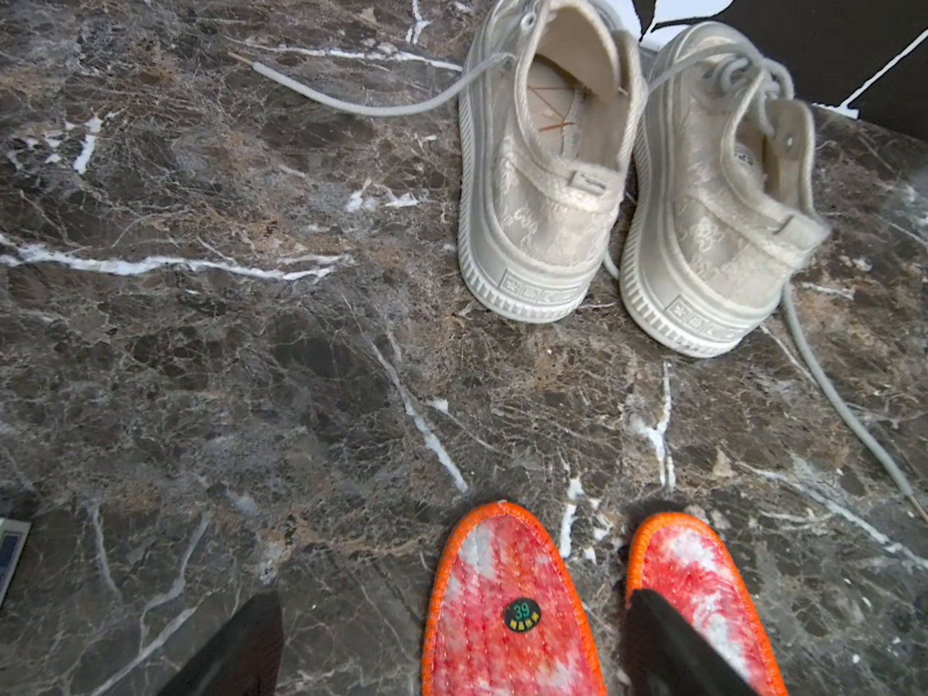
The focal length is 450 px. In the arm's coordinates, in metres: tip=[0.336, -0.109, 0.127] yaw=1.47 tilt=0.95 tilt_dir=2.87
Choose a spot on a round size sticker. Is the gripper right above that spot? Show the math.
Round size sticker: at (522, 613)
Where the gripper would land: (387, 603)
Error right in the image ≈ 0.056 m
Error up in the image ≈ -0.003 m
Image right, in the arm's axes = (cos(yaw), sin(yaw)) = (cos(1.47), sin(1.47)) = (0.101, 0.995)
Image up, in the arm's axes = (-sin(yaw), cos(yaw)) = (-0.995, 0.101)
Move = error right × image right + error up × image up = 0.056 × (0.101, 0.995) + (-0.003) × (-0.995, 0.101) = (0.009, 0.055) m
New position = tip + move = (0.336, -0.109) + (0.009, 0.055) = (0.345, -0.054) m
Distance to move = √(0.009² + 0.055²) = 0.056 m
Lined up (within 0.02 m)? 0.056 ≥ 0.02, so no
